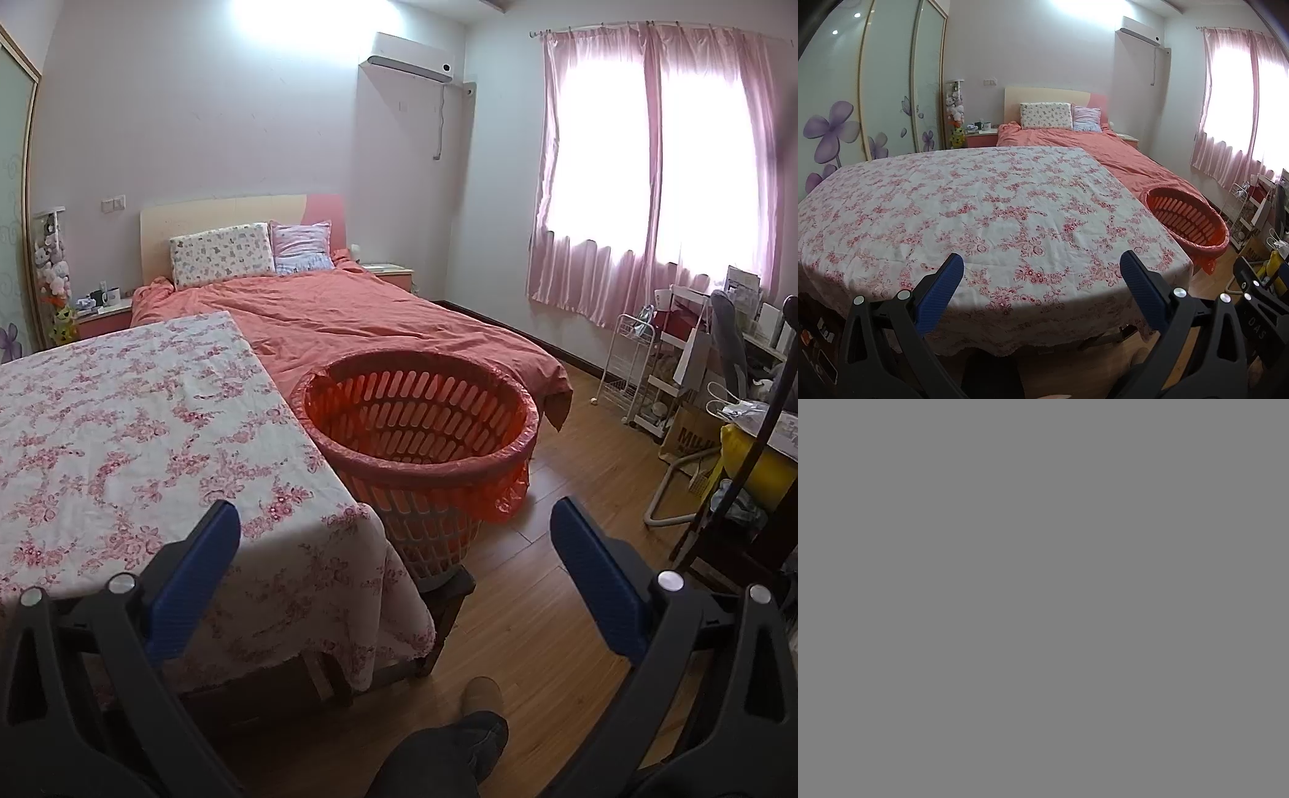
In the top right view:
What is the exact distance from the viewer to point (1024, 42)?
6.236 feet

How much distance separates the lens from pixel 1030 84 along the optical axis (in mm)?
2248

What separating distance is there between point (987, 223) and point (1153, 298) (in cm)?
26.5

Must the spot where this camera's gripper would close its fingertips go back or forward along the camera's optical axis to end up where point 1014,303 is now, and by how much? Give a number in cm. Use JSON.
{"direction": "forward", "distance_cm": 5.1}

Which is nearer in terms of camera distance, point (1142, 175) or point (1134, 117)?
point (1142, 175)

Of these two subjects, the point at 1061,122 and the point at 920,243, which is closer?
the point at 920,243

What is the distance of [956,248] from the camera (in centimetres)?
24.0

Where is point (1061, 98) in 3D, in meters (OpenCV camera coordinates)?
(0.251, -1.388, 2.320)

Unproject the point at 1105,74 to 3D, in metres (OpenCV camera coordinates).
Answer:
(0.938, -1.908, 2.283)

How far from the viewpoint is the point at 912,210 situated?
302 mm

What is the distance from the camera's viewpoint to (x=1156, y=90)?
2.470 metres

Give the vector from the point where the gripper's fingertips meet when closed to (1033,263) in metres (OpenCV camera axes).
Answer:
(-0.012, 0.046, 0.102)

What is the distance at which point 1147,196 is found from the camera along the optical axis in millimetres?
437

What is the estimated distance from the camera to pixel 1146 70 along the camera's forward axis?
2271 millimetres

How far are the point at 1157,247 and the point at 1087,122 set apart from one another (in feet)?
7.998

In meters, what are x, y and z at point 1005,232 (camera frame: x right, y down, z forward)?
(-0.055, 0.048, 0.279)

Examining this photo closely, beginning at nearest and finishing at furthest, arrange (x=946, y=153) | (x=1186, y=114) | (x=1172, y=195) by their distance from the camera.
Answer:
(x=1172, y=195), (x=946, y=153), (x=1186, y=114)

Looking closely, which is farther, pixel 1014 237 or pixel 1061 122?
pixel 1061 122

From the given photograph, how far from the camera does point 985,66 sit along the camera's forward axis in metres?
1.998

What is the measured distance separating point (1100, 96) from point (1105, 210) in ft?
8.847

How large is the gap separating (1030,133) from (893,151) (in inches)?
57.02

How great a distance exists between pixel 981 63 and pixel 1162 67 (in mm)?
3018

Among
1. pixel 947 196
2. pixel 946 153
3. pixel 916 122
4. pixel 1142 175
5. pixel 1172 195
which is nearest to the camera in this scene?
pixel 947 196

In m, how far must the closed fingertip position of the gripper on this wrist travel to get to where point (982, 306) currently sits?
0.111

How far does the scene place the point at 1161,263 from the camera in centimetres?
23.2

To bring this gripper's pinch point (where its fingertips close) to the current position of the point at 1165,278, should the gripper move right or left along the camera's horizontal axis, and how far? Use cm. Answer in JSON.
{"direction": "right", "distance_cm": 17.6}

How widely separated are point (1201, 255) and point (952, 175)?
23.70 inches
